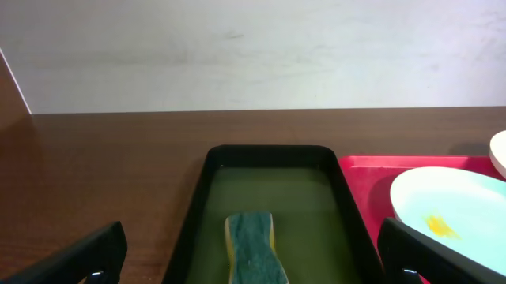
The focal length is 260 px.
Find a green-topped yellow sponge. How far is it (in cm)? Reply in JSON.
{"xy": [255, 264], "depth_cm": 23.6}
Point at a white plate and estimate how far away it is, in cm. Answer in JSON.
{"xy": [454, 197], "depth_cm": 34.3}
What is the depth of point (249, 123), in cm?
56.8
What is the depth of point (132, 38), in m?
0.548
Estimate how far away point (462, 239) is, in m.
0.286
